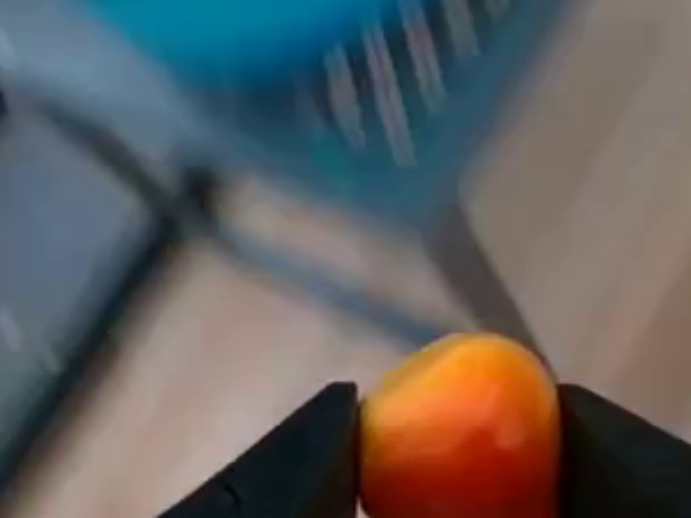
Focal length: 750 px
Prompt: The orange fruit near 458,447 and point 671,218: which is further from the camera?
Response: Of the two, the orange fruit near 458,447 and point 671,218, the farther is point 671,218.

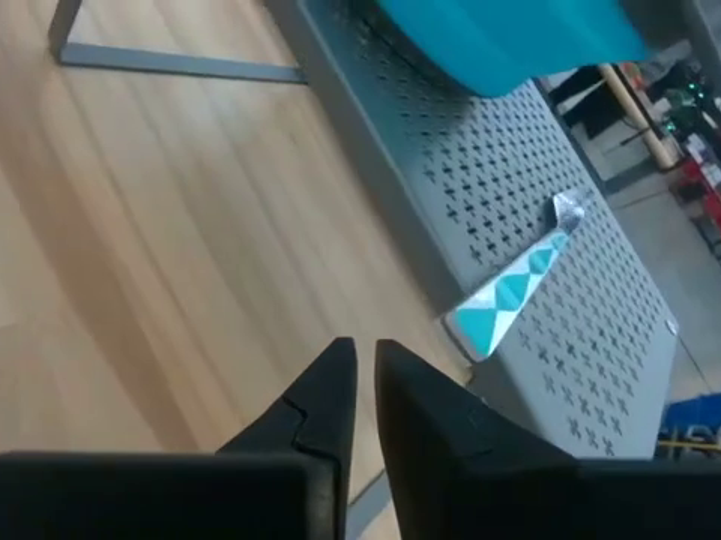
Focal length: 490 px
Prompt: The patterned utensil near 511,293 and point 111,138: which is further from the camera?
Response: Of the two, the patterned utensil near 511,293 and point 111,138, the farther is point 111,138.

